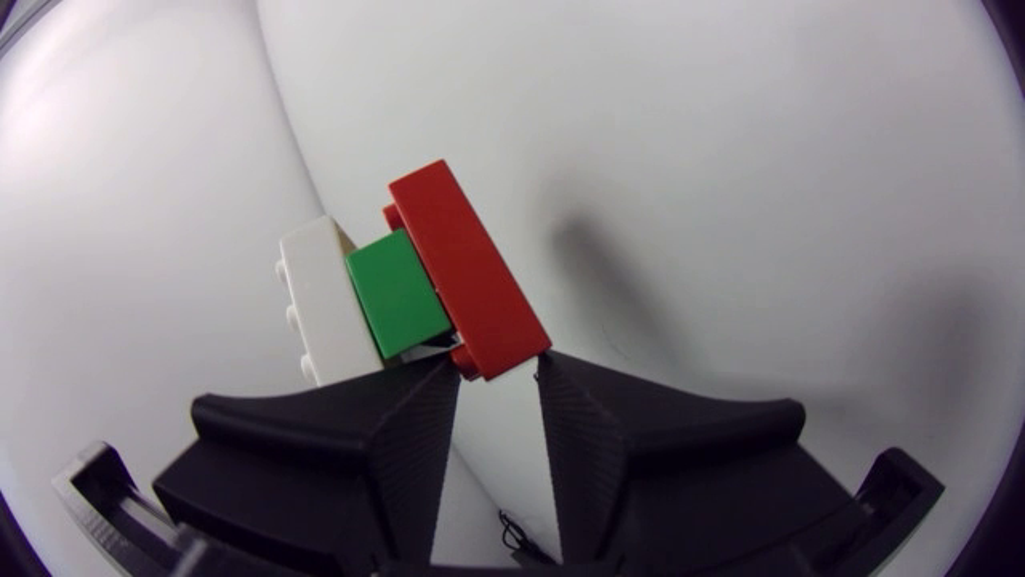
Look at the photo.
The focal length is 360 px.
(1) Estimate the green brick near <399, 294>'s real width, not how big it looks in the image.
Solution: 2.1 cm.
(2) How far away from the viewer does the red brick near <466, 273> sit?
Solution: 9.9 cm.
